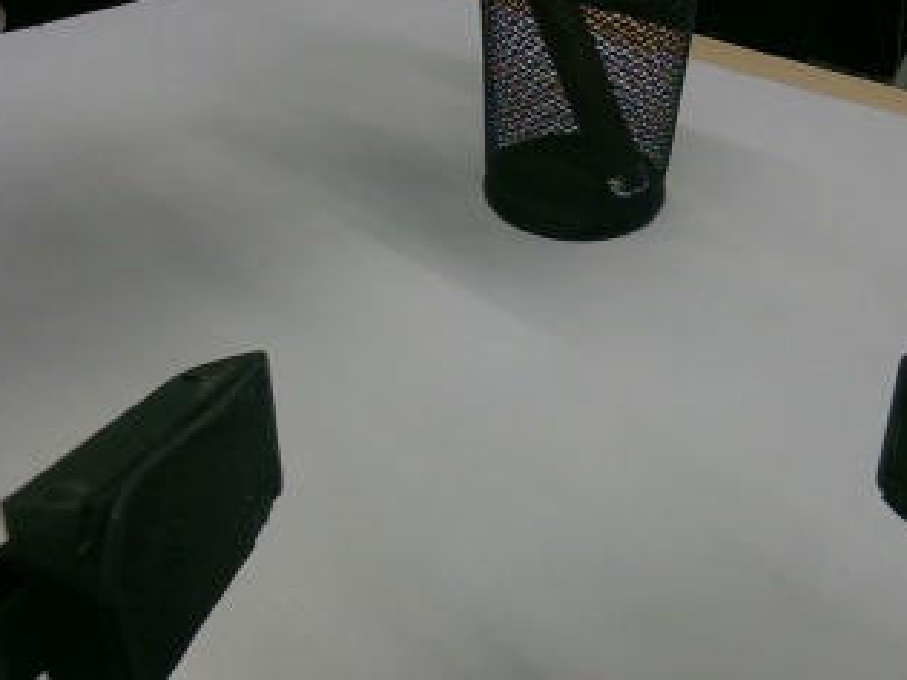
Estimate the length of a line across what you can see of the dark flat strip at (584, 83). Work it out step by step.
Physical size ≈ 1.6 cm
Edges: (563, 92), (605, 75)
Apparent size = √((605 - 563)² + (92 - 75)²) = 45 px
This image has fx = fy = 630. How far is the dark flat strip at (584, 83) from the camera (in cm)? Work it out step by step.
Depth = focal length · physical size / apparent size = 630 · 1.6 / 45 = 22.4 cm
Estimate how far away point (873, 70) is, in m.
1.608
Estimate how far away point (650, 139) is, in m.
0.243
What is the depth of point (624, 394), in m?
0.207
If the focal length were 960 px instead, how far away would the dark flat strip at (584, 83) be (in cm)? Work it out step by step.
Depth = focal length · physical size / apparent size = 960 · 1.6 / 45 = 34.1 cm
